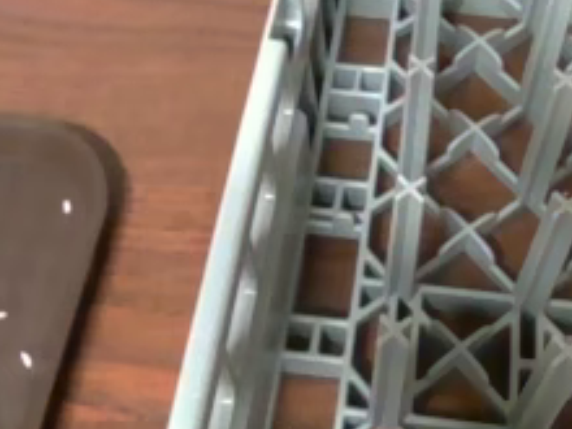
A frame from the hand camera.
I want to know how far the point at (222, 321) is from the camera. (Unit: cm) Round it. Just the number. 25
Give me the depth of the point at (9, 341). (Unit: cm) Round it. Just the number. 36
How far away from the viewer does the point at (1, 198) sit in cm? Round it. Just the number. 40
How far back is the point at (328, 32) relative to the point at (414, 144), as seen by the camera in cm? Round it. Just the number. 6
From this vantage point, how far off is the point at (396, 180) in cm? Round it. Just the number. 38
